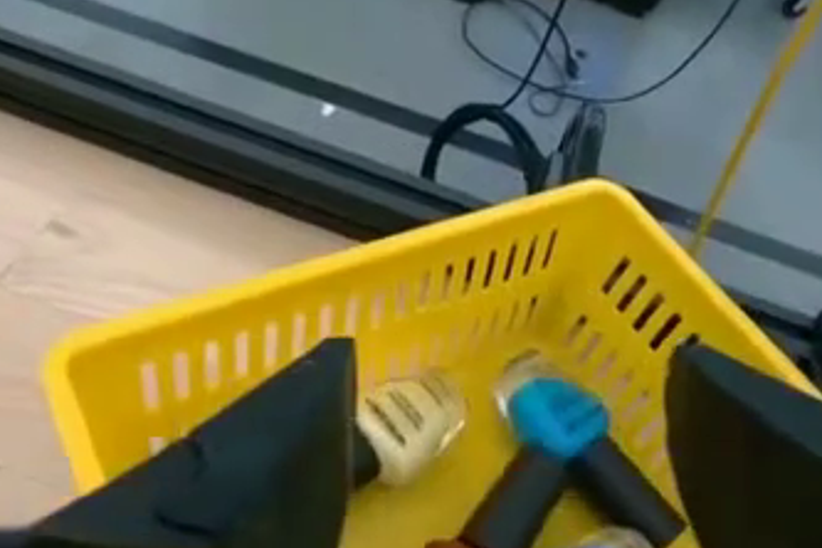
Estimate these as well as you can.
[request] If the two vertical halves of the frame changed places, would the part of the yellow bin at 554,275 be found to the right of the centre line?
[reply] no
[request] Dragging the yellow bin at 554,275 to the right in the image: away from the centre or toward the centre?
[reply] away from the centre
